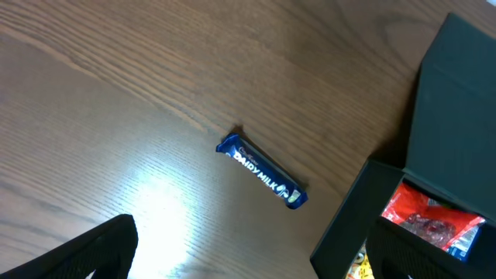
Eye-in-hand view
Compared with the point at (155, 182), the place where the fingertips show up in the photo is lower.
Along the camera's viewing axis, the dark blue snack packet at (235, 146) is 33.4 centimetres out.
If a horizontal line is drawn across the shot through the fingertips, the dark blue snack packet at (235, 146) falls above it.
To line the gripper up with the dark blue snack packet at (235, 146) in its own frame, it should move 1.9 centimetres to the left and 8.3 centimetres down.
